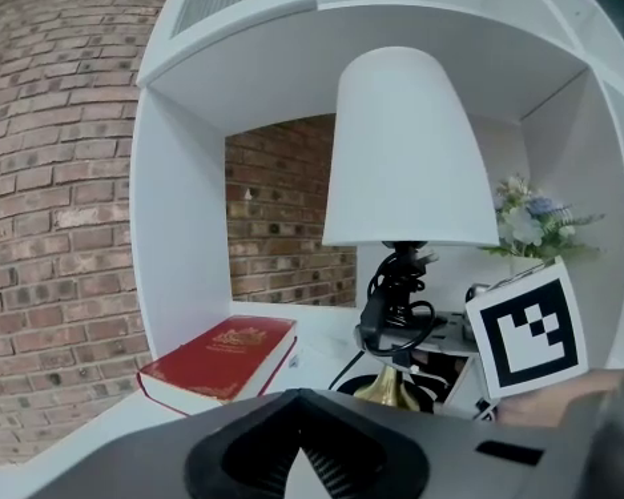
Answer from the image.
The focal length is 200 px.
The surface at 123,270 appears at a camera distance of 37.5 centimetres.
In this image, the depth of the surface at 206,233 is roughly 38.9 centimetres.
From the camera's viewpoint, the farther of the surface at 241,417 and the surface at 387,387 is the surface at 387,387.
